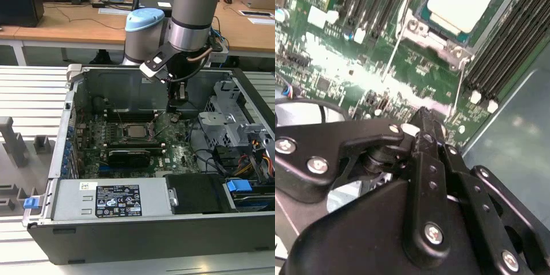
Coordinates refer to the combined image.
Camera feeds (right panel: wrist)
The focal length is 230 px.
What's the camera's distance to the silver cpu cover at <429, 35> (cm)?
about 19 centimeters

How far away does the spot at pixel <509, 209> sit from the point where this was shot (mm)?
about 101 millimeters

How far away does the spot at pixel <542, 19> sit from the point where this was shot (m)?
about 0.19 meters

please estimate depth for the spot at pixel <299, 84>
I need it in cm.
about 21 centimeters

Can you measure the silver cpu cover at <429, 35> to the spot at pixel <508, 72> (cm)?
about 8 centimeters

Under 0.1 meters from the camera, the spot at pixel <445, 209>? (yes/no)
yes

